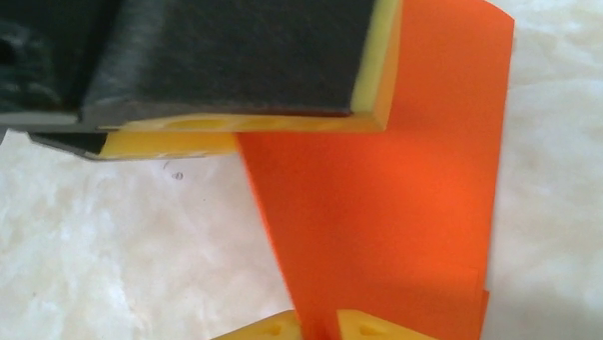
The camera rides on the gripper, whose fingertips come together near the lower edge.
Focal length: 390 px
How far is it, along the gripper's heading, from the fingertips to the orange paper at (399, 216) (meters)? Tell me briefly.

The orange paper at (399, 216) is 0.041 m ahead.

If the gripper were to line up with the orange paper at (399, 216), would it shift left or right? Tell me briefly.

Right!

